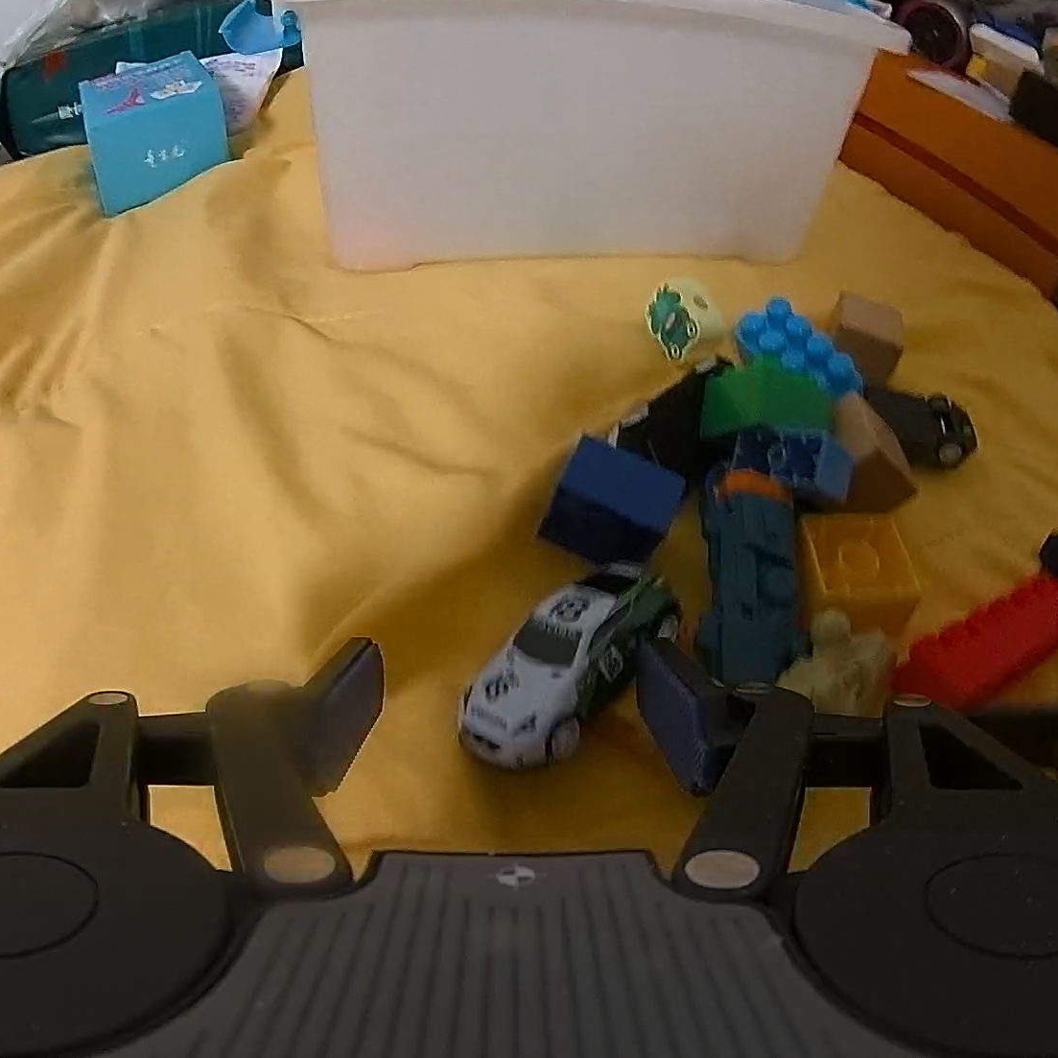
Do you know how wide the white toy car is?
approximately 2.6 centimetres
What is the depth value of the white bin?
approximately 25.9 centimetres
Measure how far the white toy car @ x=568, y=666 and the white bin @ x=587, y=129 are from each other.
approximately 21.4 centimetres
Say which is nearer to the lens: the white toy car or the yellow cloth.
the white toy car
